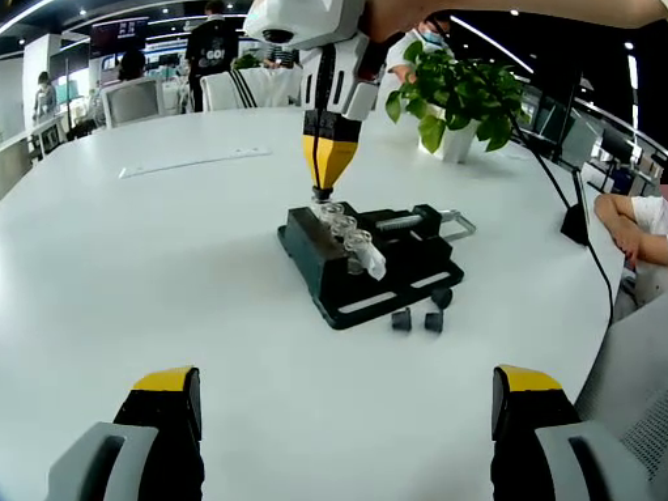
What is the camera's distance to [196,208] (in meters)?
0.323

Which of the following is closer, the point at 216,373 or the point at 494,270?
the point at 216,373

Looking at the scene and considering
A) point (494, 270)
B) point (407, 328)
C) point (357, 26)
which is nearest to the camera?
point (357, 26)

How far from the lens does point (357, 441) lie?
135 mm

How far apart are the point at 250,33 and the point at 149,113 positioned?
1.884 metres

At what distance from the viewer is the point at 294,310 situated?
21.5 centimetres

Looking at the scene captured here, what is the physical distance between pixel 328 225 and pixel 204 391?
16.2 cm

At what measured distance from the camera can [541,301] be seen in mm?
252

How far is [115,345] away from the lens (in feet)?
0.506

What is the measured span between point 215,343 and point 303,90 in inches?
8.82

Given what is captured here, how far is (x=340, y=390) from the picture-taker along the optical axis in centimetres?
16.4

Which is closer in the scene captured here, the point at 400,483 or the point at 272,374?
the point at 400,483

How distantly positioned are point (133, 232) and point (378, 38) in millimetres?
321

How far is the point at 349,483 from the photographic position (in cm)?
11.3

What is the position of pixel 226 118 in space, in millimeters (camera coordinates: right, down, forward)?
(-358, -439, 799)

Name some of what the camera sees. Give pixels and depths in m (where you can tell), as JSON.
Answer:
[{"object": "potted plant", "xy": [456, 94], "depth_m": 0.512}, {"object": "vise", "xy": [328, 272], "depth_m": 0.206}, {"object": "person", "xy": [646, 229]}]

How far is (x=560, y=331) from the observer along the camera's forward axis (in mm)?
215

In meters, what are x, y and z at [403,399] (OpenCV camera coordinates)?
(0.046, 0.099, 0.161)
